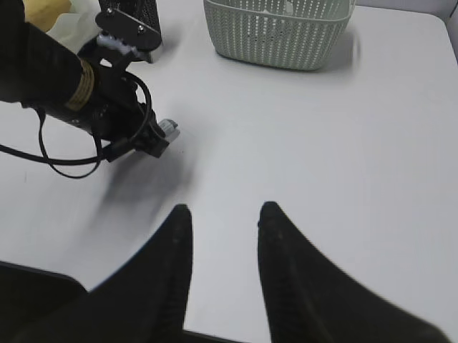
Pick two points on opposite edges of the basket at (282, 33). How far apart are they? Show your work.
Physical span ≈ 17.5 cm
Edges: (210, 35), (340, 35)
Apparent span = 340 − 210 = 130 px
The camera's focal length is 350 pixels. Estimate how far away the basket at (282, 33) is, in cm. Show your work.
Depth = focal length × physical span ÷ apparent span = 350 × 17.5 ÷ 130 = 47.1 cm
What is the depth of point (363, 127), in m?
0.438
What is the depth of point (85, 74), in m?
0.279
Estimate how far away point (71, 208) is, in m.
0.366
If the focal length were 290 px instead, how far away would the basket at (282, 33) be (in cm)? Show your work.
Depth = focal length × physical span ÷ apparent span = 290 × 17.5 ÷ 130 = 39.0 cm
